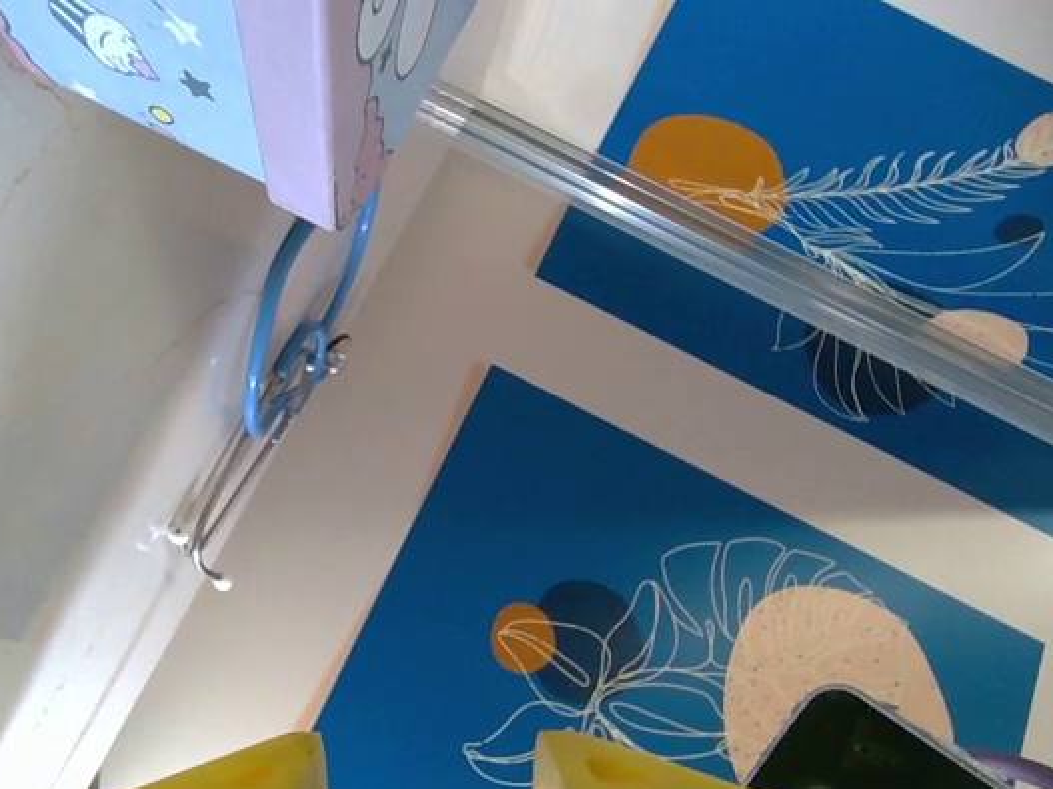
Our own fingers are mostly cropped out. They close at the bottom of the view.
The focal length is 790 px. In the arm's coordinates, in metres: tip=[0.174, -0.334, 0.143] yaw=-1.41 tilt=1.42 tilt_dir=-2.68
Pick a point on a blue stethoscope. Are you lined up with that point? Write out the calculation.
Blue stethoscope: at (280, 388)
Where the gripper would land if it went straight down: left of the image
Offset right in the image ≈ 0.000 m
Offset up in the image ≈ -0.426 m
Image right, in the arm's axes = (cos(yaw), sin(yaw)) = (cos(-1.41), sin(-1.41)) = (0.160, -0.987)
Image up, in the arm's axes = (-sin(yaw), cos(yaw)) = (0.987, 0.160)
Move = offset right × image right + offset up × image up = 0.000 × (0.160, -0.987) + (-0.426) × (0.987, 0.160) = (-0.420, -0.068) m
Target = tip + move = (0.174, -0.334) + (-0.420, -0.068) = (-0.246, -0.402) m
Distance to move = √((-0.420)² + (-0.068)²) = 0.425 m
Lined up (within 0.02 m)? 0.425 ≥ 0.02, so no
